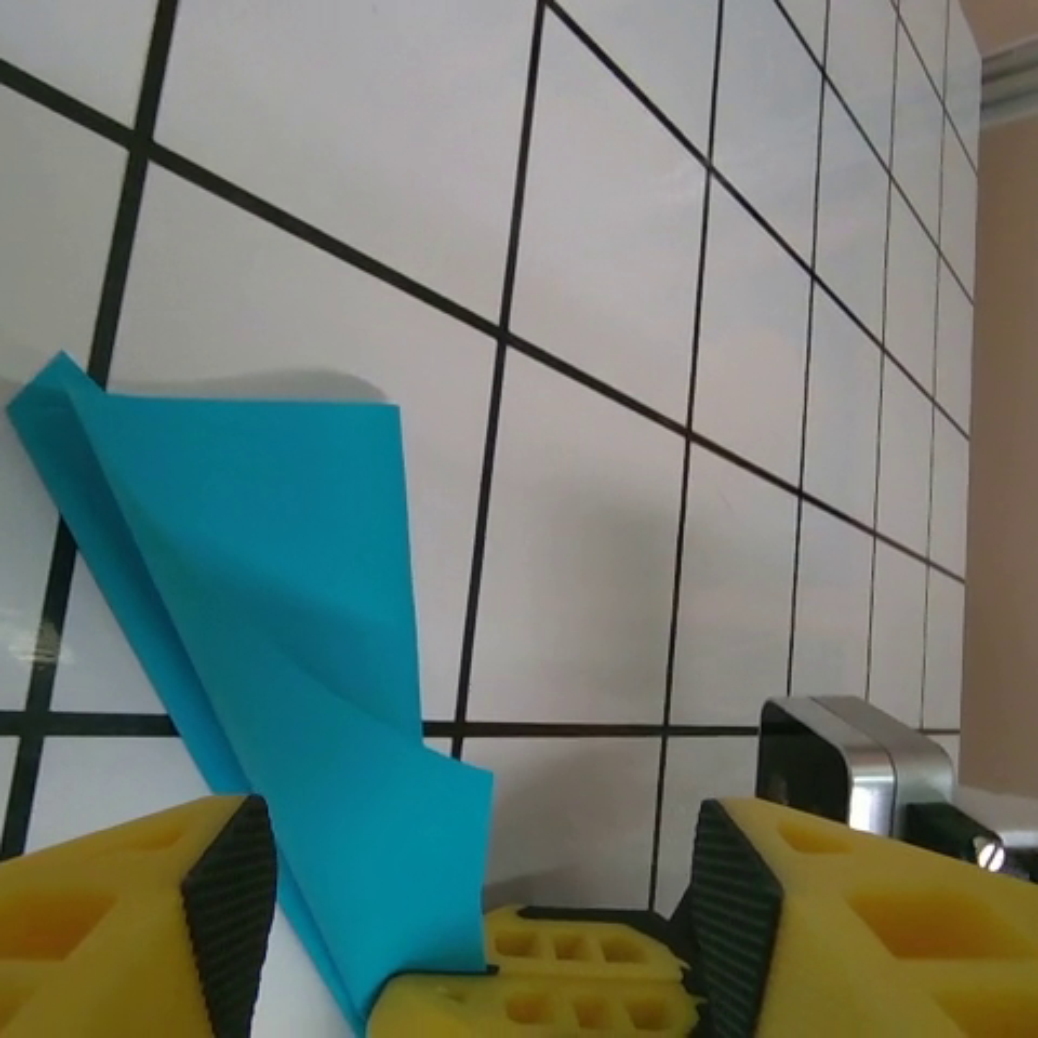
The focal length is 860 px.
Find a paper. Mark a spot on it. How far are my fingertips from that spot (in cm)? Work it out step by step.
Where the fingertips would meet: pixel (484, 835), depth ≈ 9.4 cm
Paper: pixel (238, 524), depth ≈ 16.1 cm
Forward = object depth - fingertip depth = 16.1 - 9.4 = 6.7 cm
Right of the fingertips ≈ -4.5 cm
Down from the fingertips ≈ -3.4 cm
Total distance = √(forward² + right² + down²) = √(6.7² + (-4.5)² + (-3.4)²) = 8.8 cm
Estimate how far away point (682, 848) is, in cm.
28.8
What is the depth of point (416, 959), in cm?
17.4
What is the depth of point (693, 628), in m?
0.295
